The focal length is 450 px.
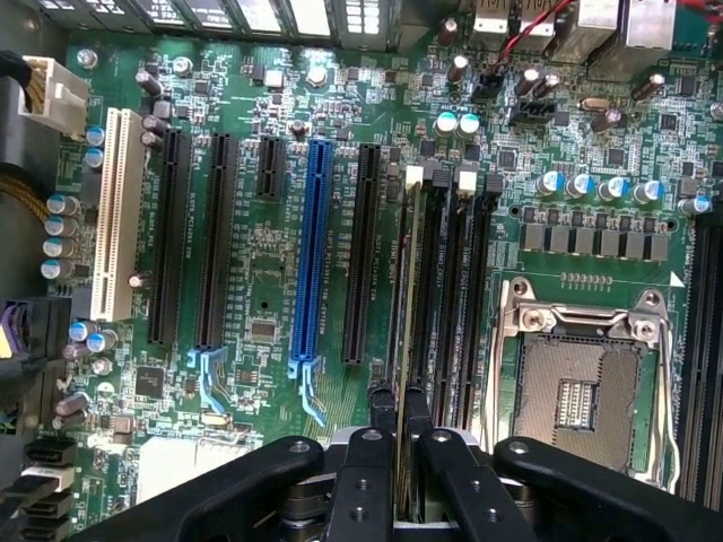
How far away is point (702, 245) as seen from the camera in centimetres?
18.3

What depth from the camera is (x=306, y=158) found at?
19.0cm

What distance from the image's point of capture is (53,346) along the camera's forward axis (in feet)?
0.60

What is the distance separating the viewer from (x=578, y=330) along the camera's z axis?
18.6 centimetres

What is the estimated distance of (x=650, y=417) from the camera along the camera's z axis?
18.6 cm

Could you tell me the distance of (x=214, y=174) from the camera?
0.18m

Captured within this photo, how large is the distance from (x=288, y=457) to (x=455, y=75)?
0.522ft

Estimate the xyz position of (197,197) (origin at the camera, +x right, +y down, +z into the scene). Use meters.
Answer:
(-0.070, -0.034, 0.191)

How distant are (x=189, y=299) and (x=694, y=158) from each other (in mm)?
223

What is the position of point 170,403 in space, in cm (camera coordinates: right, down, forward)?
(-8.3, 5.5, 19.2)

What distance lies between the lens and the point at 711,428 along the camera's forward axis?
18.3 centimetres

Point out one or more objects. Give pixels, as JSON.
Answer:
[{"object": "ram", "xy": [408, 282]}]

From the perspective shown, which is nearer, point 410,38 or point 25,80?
point 25,80

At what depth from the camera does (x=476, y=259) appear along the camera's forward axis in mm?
185

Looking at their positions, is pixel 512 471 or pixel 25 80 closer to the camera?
pixel 512 471

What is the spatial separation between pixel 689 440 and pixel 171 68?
10.65 inches

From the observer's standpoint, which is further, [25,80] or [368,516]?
[25,80]

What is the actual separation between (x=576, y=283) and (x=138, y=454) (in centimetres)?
20.3
